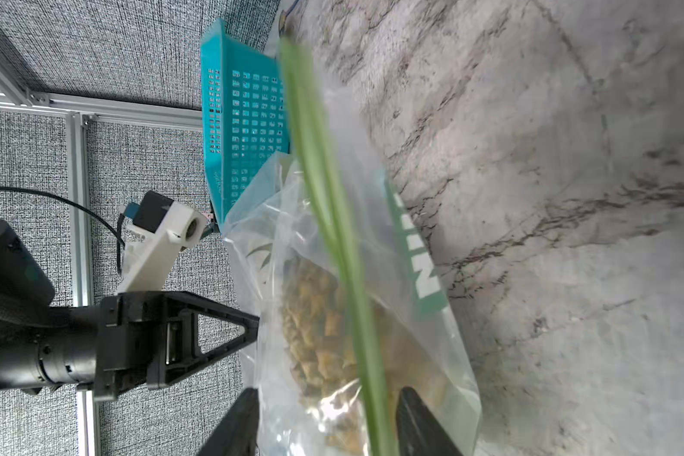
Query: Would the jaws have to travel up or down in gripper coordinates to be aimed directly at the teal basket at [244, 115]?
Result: Up
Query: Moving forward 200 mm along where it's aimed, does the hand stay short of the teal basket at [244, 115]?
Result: Yes
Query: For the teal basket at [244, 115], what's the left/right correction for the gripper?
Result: 11.6 cm left
